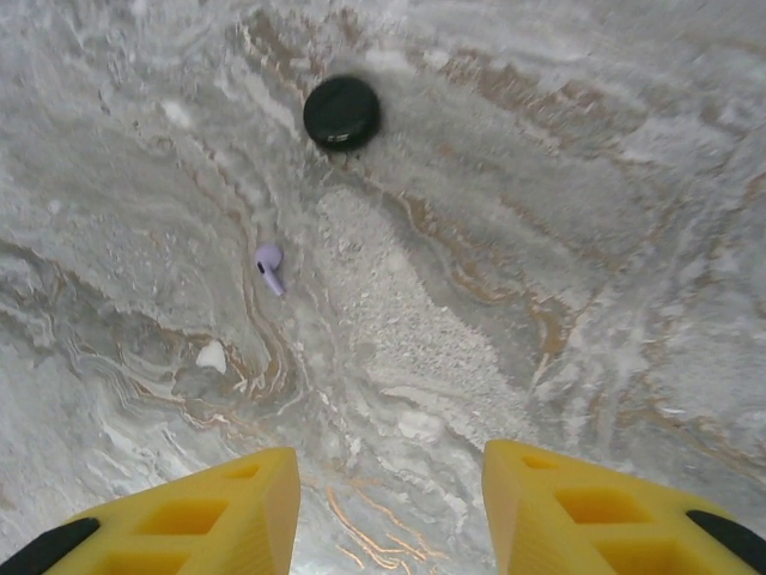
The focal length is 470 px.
### is it lined up with the small black round puck within 30 millimetres or not
no

### If we only count the gripper's forward direction, how far is the lavender earbud from the fingertips? Say it as you would aloud.
one hundred ninety-five millimetres

### Along the tool's pointing axis, how far past the tip is the small black round puck? Say it as you would aloud.
two hundred twenty-nine millimetres

